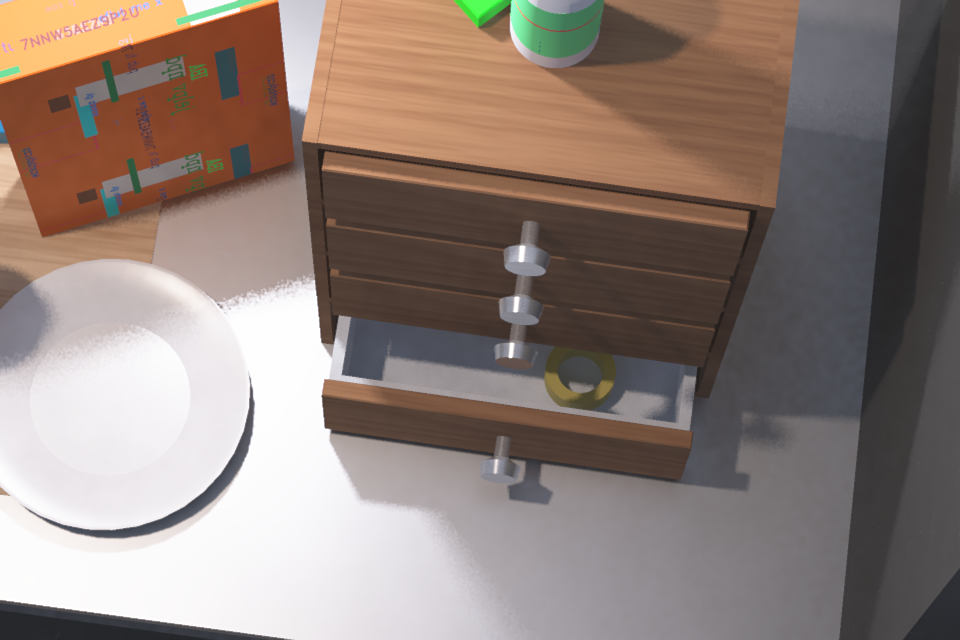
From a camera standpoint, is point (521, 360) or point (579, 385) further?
point (579, 385)

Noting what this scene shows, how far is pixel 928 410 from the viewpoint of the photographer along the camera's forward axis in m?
1.661

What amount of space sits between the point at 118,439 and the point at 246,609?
0.483 feet

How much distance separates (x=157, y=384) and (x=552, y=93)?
455 mm

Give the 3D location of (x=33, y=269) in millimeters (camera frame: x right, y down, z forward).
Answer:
(-311, -35, 2008)

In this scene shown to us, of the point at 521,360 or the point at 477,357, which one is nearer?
the point at 521,360

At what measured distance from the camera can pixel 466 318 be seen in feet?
6.114

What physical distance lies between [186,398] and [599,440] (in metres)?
0.292

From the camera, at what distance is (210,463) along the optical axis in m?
1.951

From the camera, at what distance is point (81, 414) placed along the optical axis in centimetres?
197.2

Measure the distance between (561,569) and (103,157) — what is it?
1.358ft

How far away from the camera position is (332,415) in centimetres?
193.3

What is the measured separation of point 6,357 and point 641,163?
54.7 cm

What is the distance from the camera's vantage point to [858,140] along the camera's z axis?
2054mm

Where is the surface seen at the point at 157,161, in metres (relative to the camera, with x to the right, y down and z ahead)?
(-0.219, -0.108, 1.955)

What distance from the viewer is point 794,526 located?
196.5 cm

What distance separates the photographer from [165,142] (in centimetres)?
192.9

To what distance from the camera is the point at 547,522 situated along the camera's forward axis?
1961 mm

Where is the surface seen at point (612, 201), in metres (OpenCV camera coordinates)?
(0.076, -0.068, 1.643)

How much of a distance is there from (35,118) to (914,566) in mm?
621
